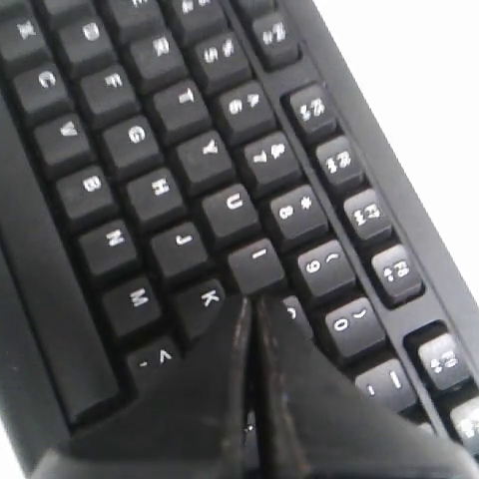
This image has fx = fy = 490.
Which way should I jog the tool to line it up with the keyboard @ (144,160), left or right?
Left, judging by the image.
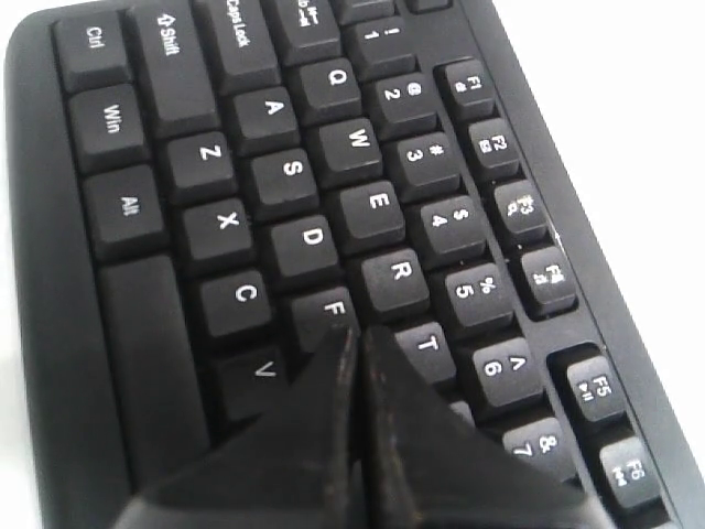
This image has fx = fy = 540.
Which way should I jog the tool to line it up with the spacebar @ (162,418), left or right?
Left, judging by the image.
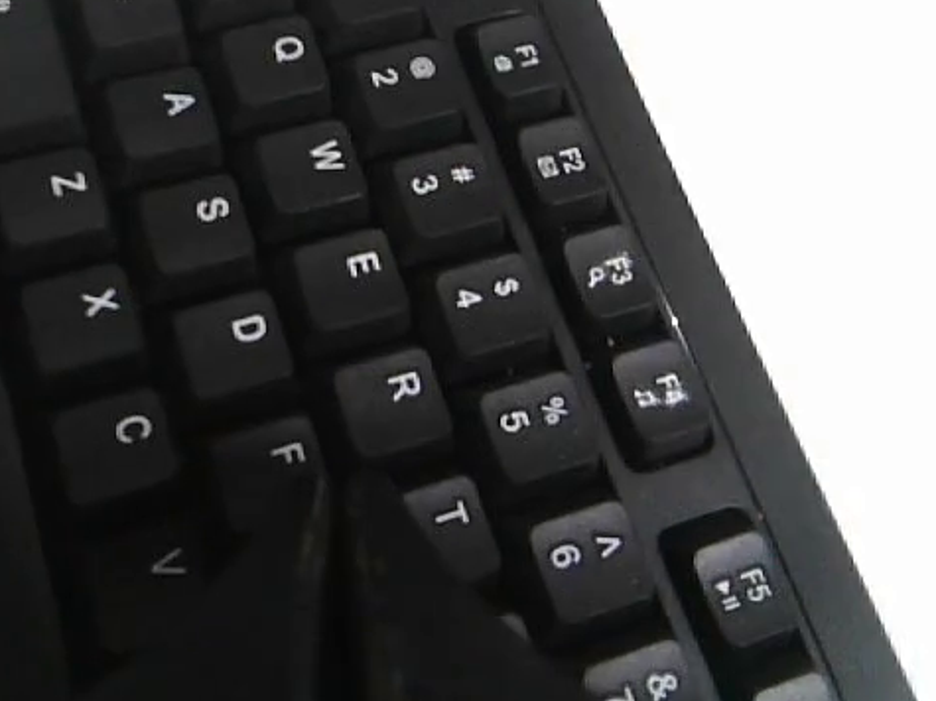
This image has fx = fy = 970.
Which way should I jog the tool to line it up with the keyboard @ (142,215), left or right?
Left, judging by the image.
